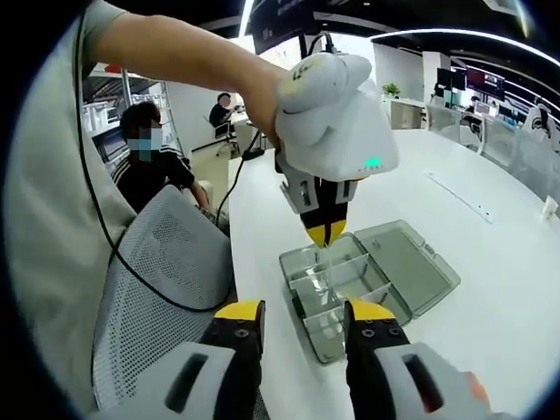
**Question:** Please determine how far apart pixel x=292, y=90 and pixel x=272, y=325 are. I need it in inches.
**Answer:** Approximately 10.2 in

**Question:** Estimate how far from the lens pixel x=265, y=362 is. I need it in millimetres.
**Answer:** Approximately 184 mm

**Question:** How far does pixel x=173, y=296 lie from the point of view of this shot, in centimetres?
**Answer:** Approximately 20.8 cm

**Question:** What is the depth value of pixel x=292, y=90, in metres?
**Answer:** Approximately 0.074 m

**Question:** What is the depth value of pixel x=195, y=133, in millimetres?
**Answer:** Approximately 3966 mm

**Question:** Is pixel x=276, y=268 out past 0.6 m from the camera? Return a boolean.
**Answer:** False

